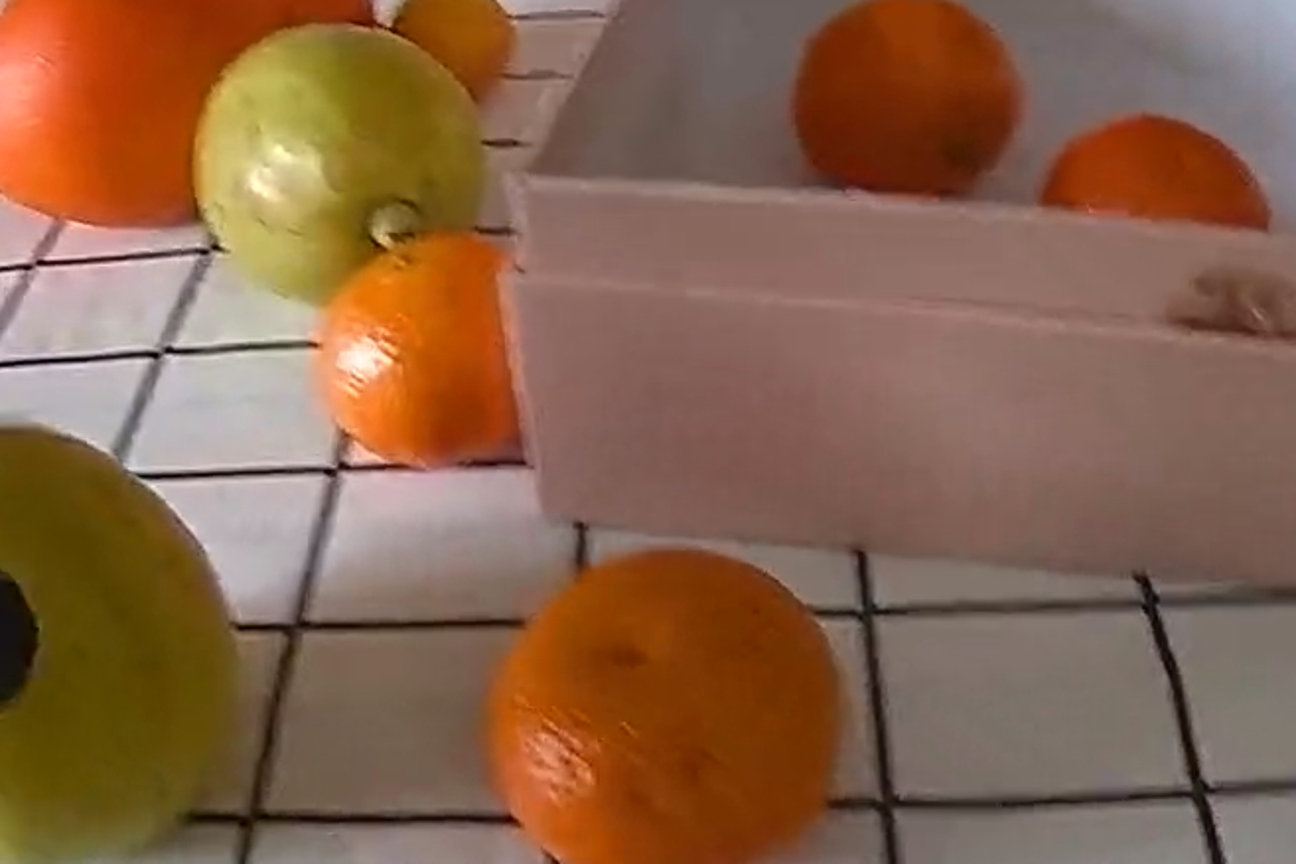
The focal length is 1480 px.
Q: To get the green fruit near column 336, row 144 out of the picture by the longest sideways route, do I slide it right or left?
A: Right
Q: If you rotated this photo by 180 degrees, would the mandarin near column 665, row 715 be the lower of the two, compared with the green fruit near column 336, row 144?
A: No
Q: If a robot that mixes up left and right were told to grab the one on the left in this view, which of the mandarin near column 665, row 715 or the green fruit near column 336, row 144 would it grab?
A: The mandarin
